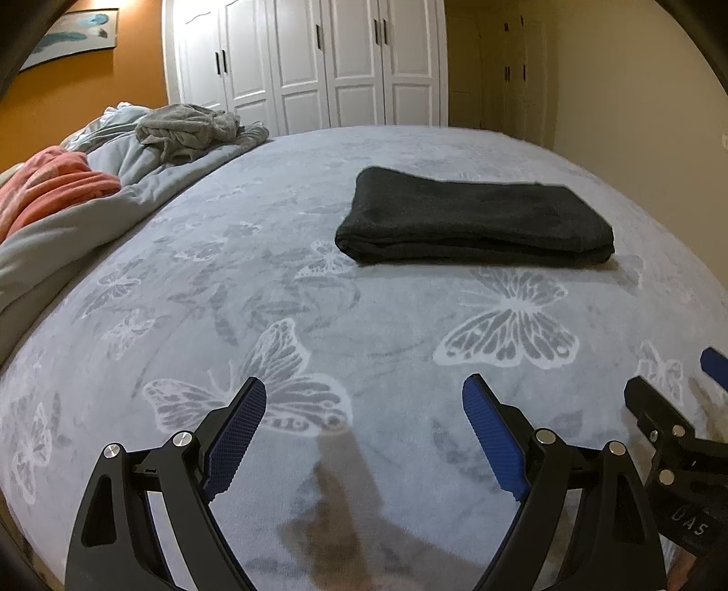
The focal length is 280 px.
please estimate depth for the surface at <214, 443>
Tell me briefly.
The surface at <214, 443> is at a depth of 0.066 m.
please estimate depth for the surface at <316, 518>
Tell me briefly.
The surface at <316, 518> is at a depth of 0.100 m.
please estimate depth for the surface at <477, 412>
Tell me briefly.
The surface at <477, 412> is at a depth of 0.096 m.
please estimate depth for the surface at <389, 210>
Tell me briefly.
The surface at <389, 210> is at a depth of 0.269 m.
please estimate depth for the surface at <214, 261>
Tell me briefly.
The surface at <214, 261> is at a depth of 0.287 m.
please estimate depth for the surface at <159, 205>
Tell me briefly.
The surface at <159, 205> is at a depth of 0.545 m.
